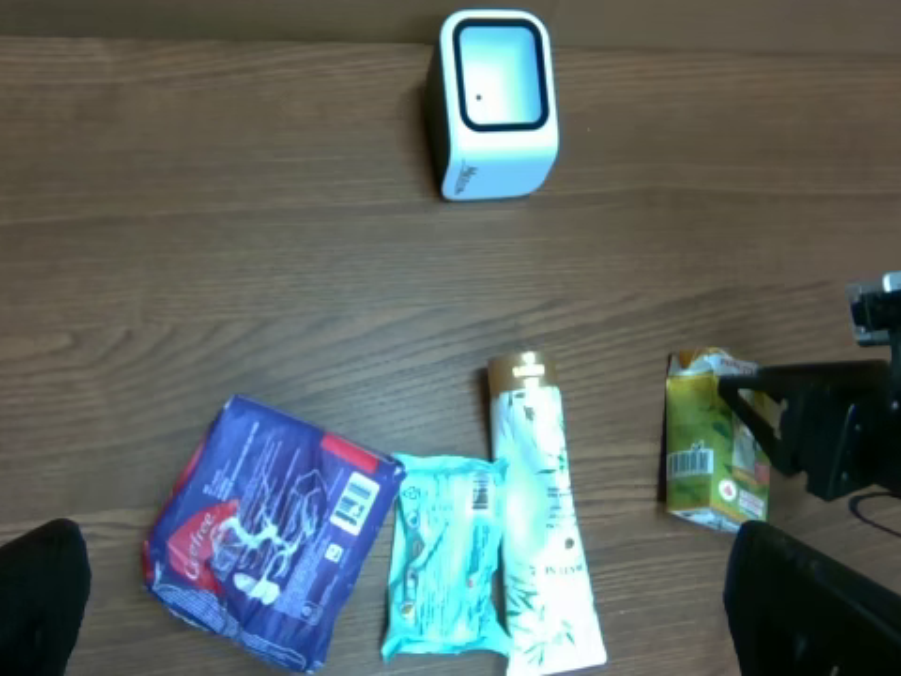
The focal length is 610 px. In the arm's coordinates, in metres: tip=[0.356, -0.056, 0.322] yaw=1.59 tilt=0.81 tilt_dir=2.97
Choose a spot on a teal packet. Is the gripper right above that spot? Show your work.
Teal packet: pixel (451, 496)
Spot straight below the gripper: (302, 553)
Offset right in the picture ≈ 0.098 m
Offset up in the picture ≈ 0.036 m
Picture right, in the arm's axes = (cos(yaw), sin(yaw)) = (cos(1.59), sin(1.59)) = (-0.019, 1.000)
Picture up, in the arm's axes = (-sin(yaw), cos(yaw)) = (-1.000, -0.019)
Move = offset right × picture right + offset up × picture up = 0.098 × (-0.019, 1.000) + 0.036 × (-1.000, -0.019) = (-0.038, 0.097) m
Goal = tip + move = (0.356, -0.056) + (-0.038, 0.097) = (0.318, 0.041) m
Distance to move = √((-0.038)² + 0.097²) = 0.104 m
Lined up (within 0.02 m)? 0.104 ≥ 0.02, so no
